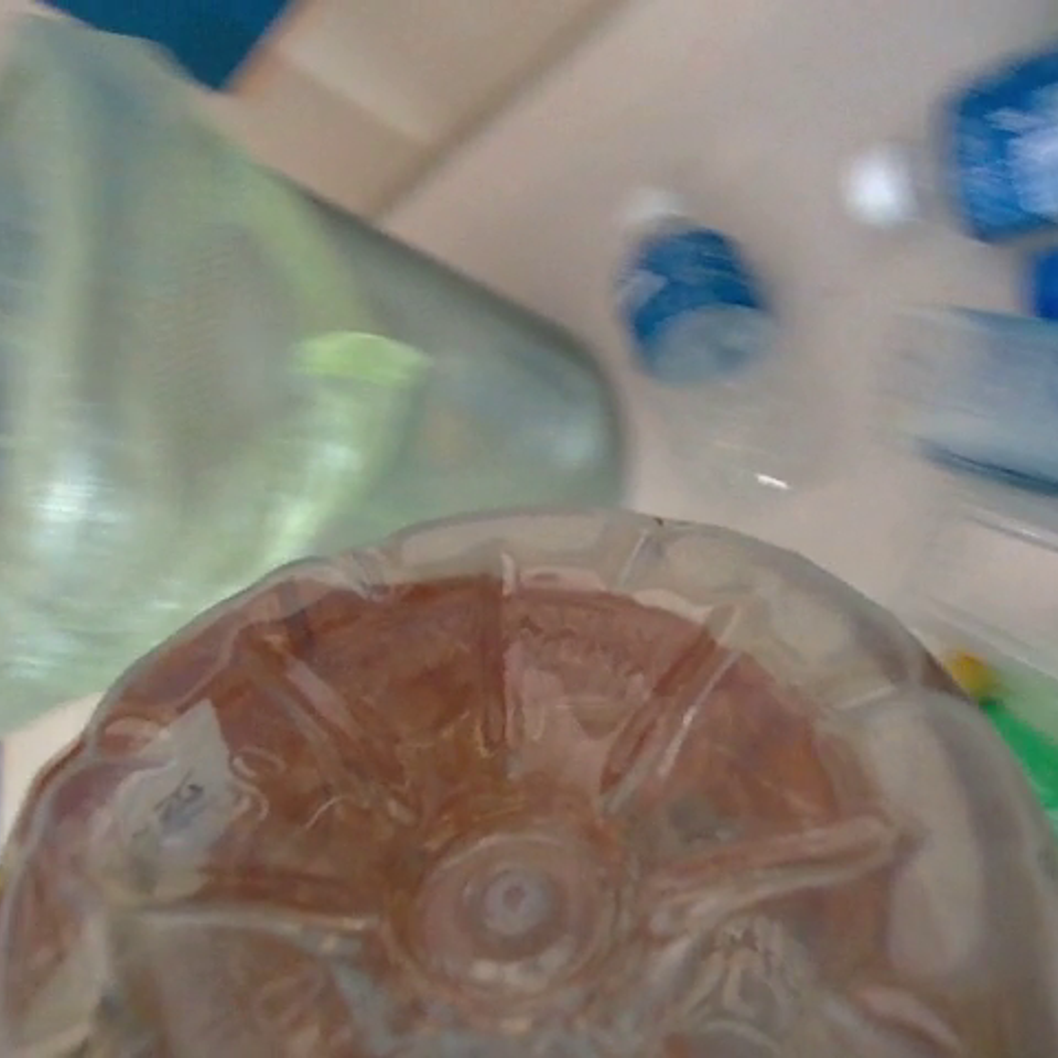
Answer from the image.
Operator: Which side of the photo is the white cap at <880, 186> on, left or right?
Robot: right
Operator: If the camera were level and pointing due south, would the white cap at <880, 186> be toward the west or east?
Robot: west
